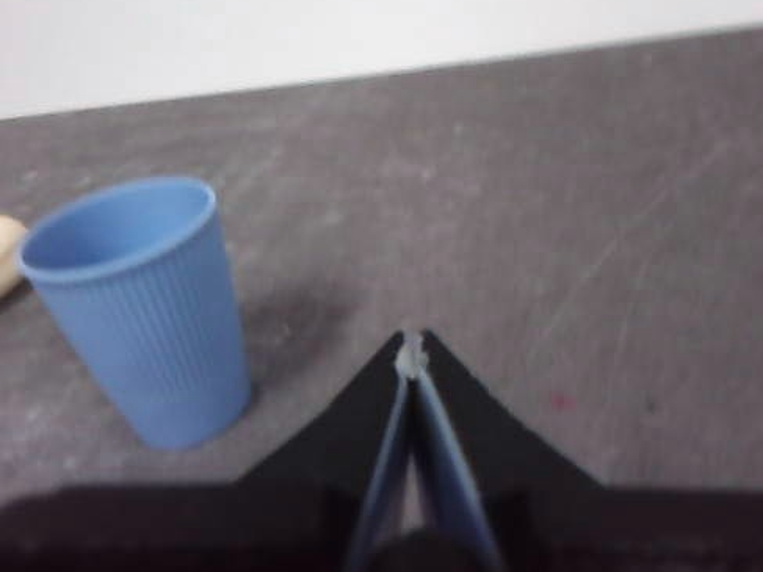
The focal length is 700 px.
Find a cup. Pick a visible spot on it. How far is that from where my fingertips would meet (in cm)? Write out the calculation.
Where the fingertips would meet: pixel (412, 348), depth ≈ 13.4 cm
Cup: pixel (143, 311), depth ≈ 27.7 cm
Forward = object depth − fingertip depth = 27.7 − 13.4 = 14.3 cm
Right of the fingertips ≈ -10.5 cm
Down from the fingertips ≈ 1.3 cm
Total distance = √(forward² + right² + down²) = √(14.3² + (-10.5)² + 1.3²) = 17.8 cm
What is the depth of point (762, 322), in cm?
33.3
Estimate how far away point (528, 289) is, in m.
0.387
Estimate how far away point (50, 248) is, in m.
0.306
